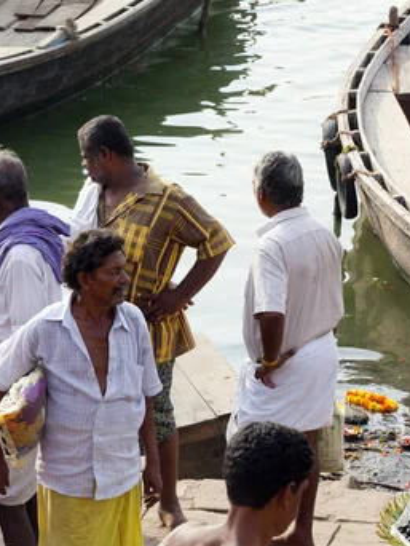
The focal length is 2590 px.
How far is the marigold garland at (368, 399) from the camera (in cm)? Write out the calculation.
Edge pixels: (345, 396), (399, 407)
Real size ≈ 35.4 cm
Size in the image = √((399 - 345)² + (407 - 396)²) = 55 px
Depth = focal length · real size / size in the image = 2590 · 35.4 / 55 = 1667.0 cm
